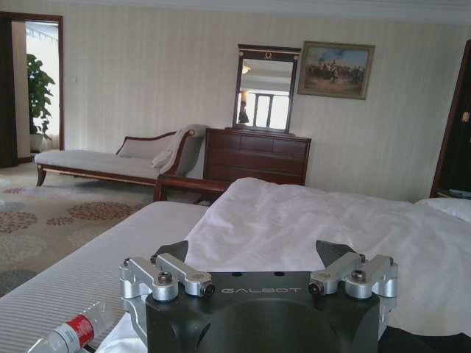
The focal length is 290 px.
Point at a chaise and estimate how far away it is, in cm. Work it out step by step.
Location: (143, 158)
Opposite edges: (37, 179), (199, 150)
Size in the image = sqrt((199 - 37)**2 + (179 - 150)**2) = 165 px
True size ~ 191.1 cm
Distance = focal length * true size / size in the image = 290 * 191.1 / 165 = 335.9 cm
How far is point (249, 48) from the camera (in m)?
3.396
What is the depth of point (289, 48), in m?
3.356
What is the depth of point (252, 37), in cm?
347.6
